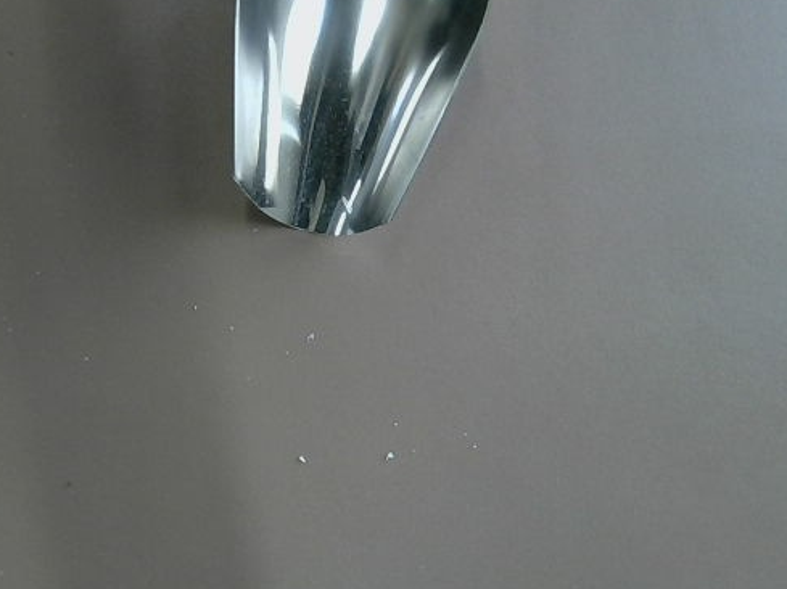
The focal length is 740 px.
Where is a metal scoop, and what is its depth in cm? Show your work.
Position in the image: (361, 4)
Edges: (235, 73), (459, 73)
Size in pixels = 459 - 235 = 224 px
Real size ~ 9.2 cm
Depth = focal length * real size / size in pixels = 740 * 9.2 / 224 = 30.4 cm
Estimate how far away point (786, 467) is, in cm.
33.3
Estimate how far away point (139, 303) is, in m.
0.335
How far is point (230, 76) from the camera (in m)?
0.329
